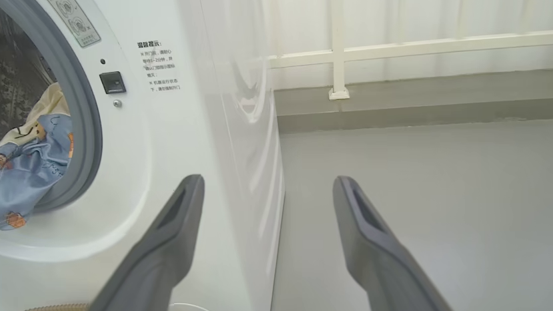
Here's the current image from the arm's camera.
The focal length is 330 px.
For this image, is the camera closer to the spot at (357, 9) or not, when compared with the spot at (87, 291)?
No.
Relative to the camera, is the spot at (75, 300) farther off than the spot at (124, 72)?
Yes.
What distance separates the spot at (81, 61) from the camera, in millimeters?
323mm.
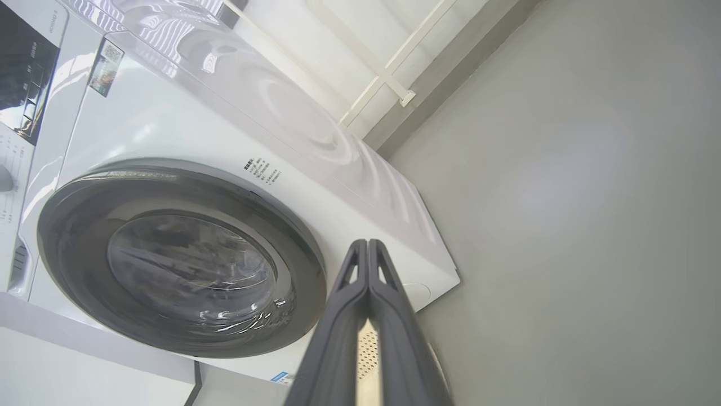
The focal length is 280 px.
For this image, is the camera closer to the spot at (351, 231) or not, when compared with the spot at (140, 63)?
No.
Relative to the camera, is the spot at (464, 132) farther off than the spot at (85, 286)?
Yes.
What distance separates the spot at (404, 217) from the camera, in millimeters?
625mm.
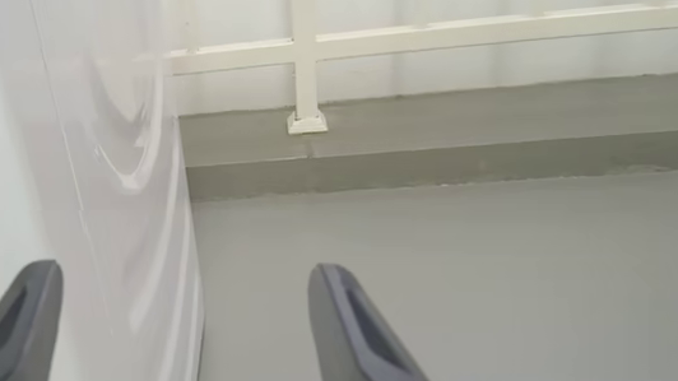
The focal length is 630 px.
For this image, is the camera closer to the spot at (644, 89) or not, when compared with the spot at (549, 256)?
No.
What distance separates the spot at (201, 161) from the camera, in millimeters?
1172mm.
